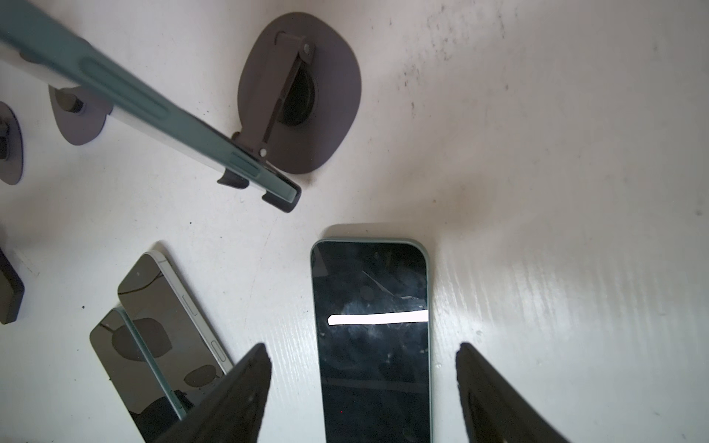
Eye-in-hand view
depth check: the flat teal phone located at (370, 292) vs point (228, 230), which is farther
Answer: Point (228, 230).
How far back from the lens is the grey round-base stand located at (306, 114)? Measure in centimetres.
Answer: 14.7 cm.
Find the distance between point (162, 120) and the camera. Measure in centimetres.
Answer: 6.4 cm.
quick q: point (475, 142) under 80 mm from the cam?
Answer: No.
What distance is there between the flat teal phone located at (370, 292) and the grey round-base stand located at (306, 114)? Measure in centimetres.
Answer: 10.5 cm.
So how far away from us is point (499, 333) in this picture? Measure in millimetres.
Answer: 131 mm.
